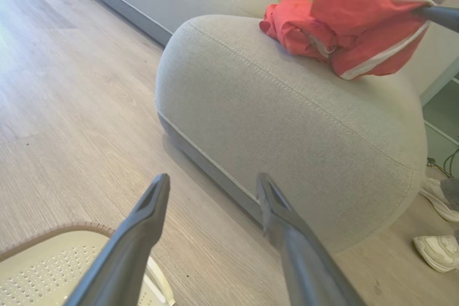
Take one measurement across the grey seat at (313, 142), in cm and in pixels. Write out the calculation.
True span ≈ 54.6 cm
Edge pixels: (156, 82), (420, 183)
Apparent span = √((420 − 156)² + (183 − 82)²) = 283 px
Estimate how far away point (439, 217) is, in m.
0.903
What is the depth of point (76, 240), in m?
0.293
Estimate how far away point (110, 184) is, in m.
0.515
